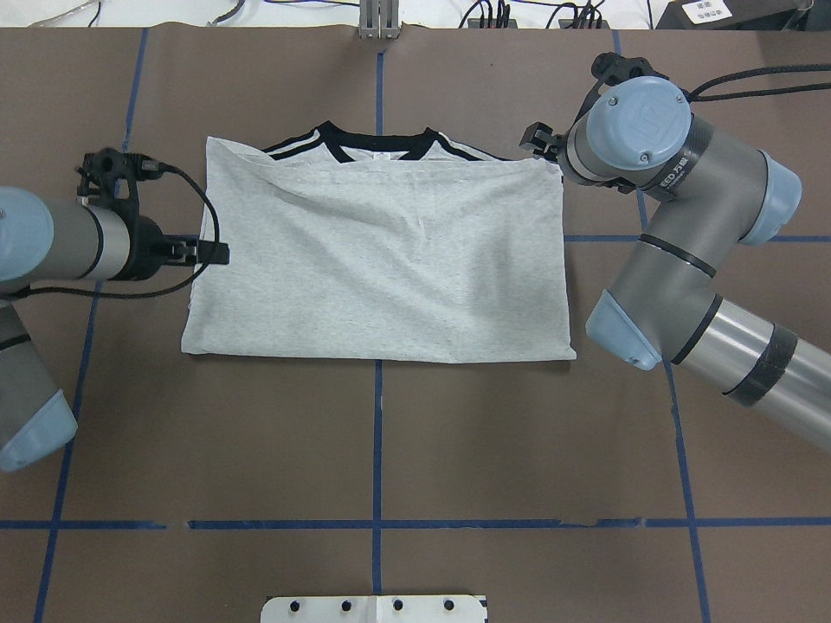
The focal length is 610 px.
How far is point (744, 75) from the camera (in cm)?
100.9
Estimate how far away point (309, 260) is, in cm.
88.1
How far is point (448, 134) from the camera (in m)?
0.963
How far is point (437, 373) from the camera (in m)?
0.828
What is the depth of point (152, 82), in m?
0.986
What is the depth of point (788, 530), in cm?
76.3
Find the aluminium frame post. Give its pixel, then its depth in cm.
(377, 19), 99.1 cm
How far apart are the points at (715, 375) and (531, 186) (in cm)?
45.4
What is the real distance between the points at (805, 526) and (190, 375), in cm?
81.7
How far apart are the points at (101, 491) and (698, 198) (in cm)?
75.3
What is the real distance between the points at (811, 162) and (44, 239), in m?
1.062
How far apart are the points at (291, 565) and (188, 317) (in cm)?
35.8
